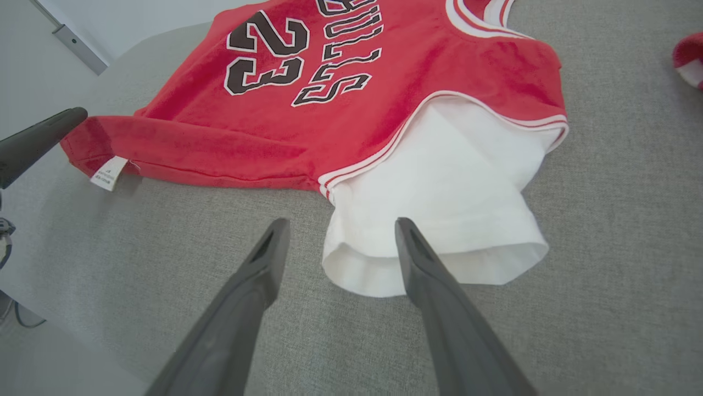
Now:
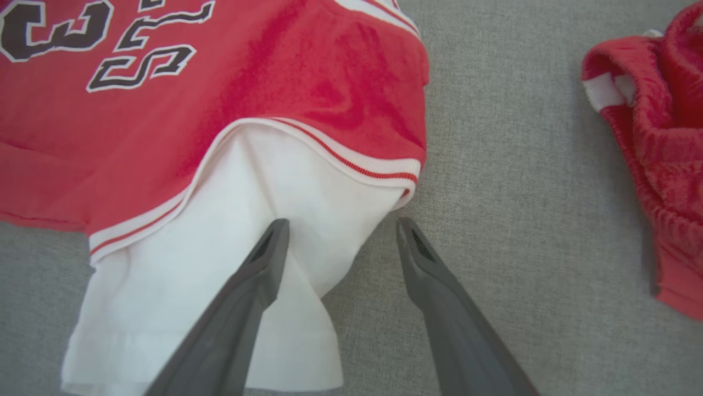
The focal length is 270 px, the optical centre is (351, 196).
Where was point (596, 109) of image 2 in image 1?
[694, 85]
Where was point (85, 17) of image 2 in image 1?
[285, 67]
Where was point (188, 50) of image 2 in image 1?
[366, 76]
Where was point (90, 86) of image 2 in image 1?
[294, 103]
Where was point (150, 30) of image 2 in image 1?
[334, 69]
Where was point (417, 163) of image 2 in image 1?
[563, 117]
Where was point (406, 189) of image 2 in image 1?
[563, 128]
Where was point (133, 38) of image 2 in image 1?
[322, 75]
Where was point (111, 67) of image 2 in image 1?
[309, 91]
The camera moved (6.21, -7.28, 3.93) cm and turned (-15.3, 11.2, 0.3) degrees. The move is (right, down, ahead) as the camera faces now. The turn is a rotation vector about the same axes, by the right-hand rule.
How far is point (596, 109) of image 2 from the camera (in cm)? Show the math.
Match in image 1: (694, 85)
Lens distortion: too large to triangulate
Depth by eye ~ 13.3 cm
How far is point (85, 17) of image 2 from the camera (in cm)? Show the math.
Match in image 1: (285, 67)
Lens distortion: too large to triangulate
Depth by eye ~ 16.5 cm
